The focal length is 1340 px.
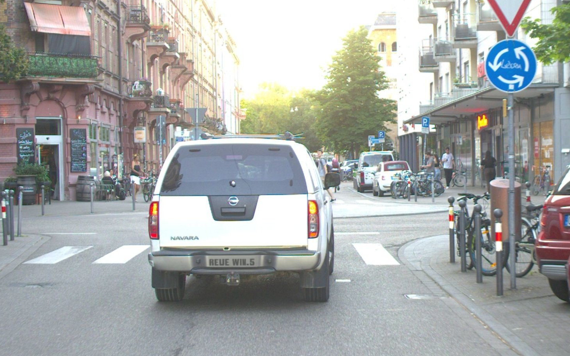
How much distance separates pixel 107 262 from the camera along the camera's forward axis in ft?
63.9

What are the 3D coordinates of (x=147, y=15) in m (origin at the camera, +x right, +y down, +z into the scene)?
(-6.81, -8.01, 66.69)

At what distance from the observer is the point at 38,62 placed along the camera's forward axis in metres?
44.9

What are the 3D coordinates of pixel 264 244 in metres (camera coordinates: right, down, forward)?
(-0.20, 0.66, 13.31)

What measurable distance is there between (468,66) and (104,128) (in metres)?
23.3

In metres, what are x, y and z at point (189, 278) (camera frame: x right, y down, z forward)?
(-1.01, 1.05, 14.21)

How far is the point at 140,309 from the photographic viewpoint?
13.8 m

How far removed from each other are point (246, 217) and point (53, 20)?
3665 centimetres

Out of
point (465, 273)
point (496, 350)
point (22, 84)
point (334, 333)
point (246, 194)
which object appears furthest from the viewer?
point (22, 84)

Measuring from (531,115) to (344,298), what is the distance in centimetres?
3664

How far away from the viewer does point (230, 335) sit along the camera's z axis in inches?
460

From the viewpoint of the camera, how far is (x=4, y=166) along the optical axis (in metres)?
49.1

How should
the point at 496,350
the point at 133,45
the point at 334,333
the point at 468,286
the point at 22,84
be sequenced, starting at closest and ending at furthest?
the point at 496,350, the point at 334,333, the point at 468,286, the point at 22,84, the point at 133,45

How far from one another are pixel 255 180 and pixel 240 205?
0.29 meters

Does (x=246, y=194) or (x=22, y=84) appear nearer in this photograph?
(x=246, y=194)

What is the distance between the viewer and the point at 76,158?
5035 centimetres

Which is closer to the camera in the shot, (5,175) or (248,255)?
(248,255)

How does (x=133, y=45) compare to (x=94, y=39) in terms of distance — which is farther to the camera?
(x=133, y=45)

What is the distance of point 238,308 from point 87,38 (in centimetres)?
3693

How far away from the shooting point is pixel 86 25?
4957cm

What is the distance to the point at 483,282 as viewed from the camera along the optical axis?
16.0 meters

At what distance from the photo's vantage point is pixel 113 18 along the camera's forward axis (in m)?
56.0

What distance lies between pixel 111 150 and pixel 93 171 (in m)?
3.05
